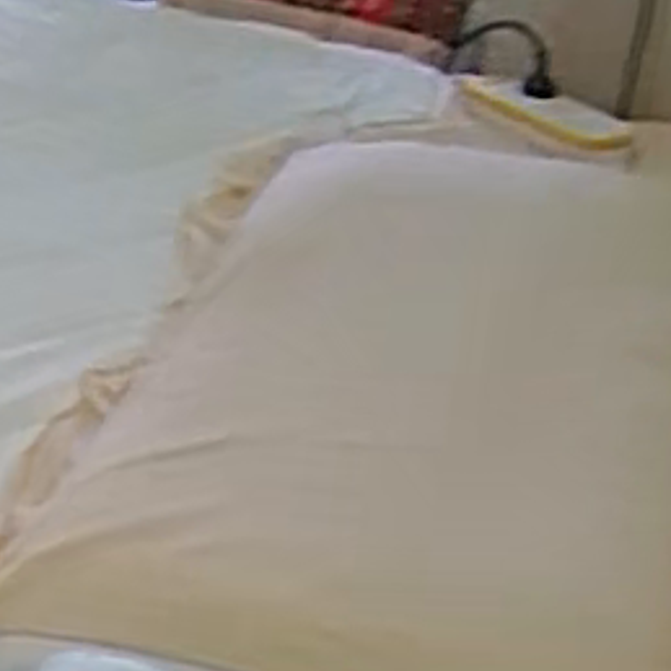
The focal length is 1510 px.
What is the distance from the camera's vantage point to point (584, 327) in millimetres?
1150

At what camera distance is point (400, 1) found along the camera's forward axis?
1775 mm

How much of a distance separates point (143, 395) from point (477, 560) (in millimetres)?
287

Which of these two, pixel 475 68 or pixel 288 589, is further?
pixel 475 68

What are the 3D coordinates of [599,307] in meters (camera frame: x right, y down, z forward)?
(0.201, -0.022, 1.171)

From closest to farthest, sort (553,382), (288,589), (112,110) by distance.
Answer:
(288,589) < (553,382) < (112,110)

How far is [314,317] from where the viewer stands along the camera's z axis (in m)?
1.155

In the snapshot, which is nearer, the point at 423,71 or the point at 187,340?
the point at 187,340

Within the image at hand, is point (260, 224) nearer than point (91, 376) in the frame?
No

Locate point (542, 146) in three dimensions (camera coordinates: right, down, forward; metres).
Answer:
(0.187, -0.171, 1.388)

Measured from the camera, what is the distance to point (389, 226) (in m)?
1.267

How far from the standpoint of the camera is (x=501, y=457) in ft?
3.392

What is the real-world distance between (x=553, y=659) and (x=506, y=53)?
82.6cm

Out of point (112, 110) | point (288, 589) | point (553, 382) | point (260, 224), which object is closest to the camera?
point (288, 589)

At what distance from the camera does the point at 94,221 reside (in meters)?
1.321

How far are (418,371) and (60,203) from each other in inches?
17.05

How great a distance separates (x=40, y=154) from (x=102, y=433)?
45.1cm

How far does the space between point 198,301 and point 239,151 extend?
0.244 m

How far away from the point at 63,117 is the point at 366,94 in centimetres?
29.8

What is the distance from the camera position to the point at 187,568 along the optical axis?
933 millimetres

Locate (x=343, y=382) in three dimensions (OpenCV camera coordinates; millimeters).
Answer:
(5, 33, 1060)

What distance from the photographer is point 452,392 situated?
1060 millimetres

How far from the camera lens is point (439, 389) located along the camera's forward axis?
1054mm
